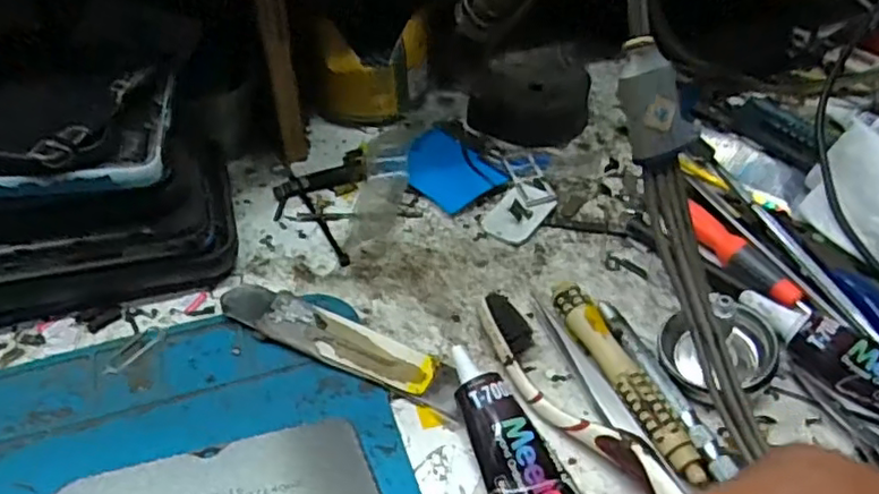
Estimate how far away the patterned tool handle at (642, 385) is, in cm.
25.8
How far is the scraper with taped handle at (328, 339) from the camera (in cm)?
27.2
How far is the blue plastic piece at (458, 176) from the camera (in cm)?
34.9
